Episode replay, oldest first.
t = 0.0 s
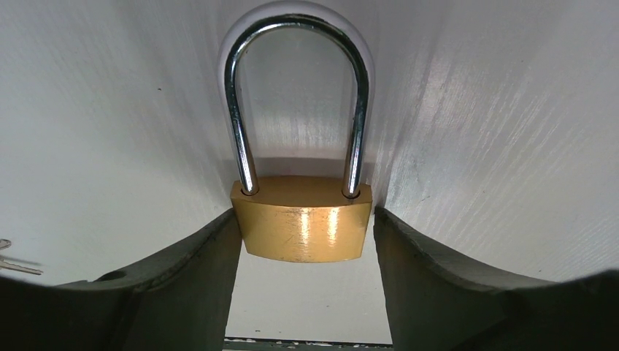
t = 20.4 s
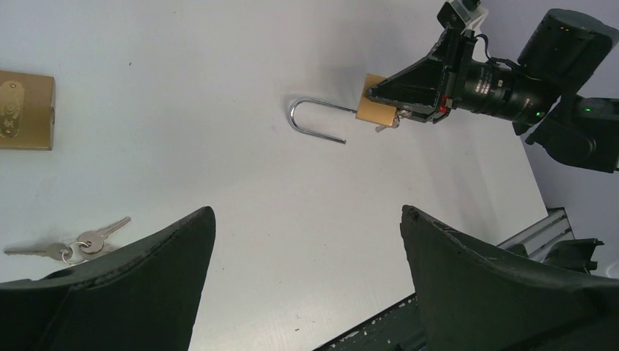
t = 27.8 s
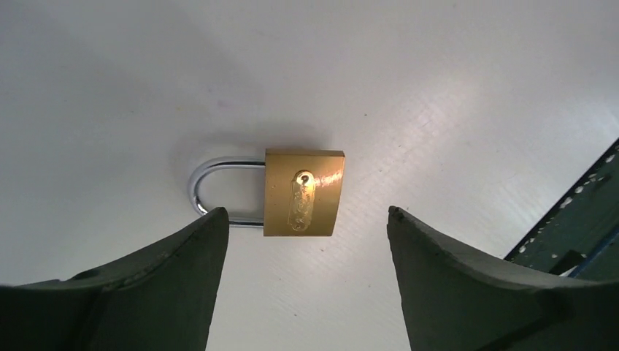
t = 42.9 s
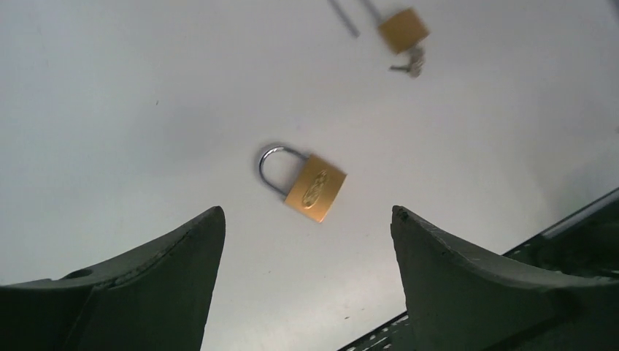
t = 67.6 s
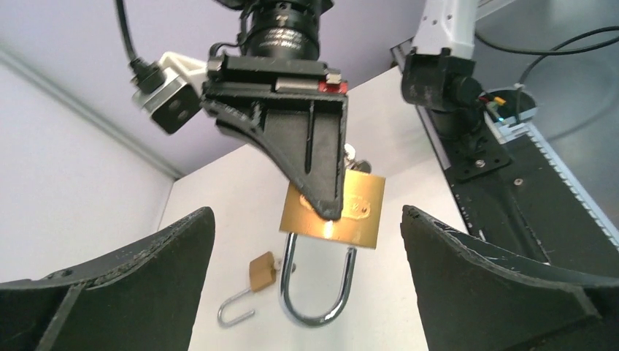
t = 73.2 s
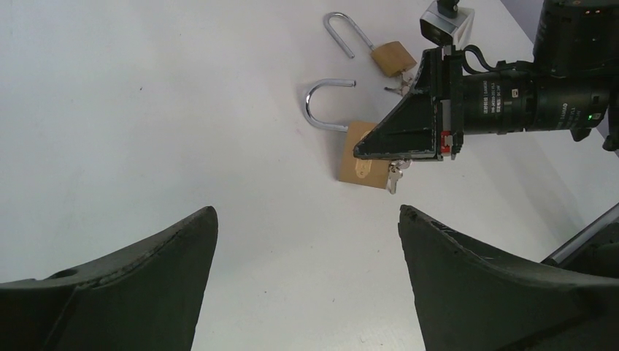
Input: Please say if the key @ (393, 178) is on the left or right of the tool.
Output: right
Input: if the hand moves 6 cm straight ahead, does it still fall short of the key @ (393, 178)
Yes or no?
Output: yes
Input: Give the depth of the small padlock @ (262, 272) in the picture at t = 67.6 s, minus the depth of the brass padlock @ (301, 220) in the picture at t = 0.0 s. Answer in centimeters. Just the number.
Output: 40.8
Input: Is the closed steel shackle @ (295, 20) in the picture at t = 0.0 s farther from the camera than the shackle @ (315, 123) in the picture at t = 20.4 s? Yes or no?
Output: no
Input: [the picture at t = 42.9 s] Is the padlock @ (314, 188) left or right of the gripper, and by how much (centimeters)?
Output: 0.6 right
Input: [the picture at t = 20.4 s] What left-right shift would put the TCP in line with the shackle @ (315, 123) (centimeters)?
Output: 0.9 right
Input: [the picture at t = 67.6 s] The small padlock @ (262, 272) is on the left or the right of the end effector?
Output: left
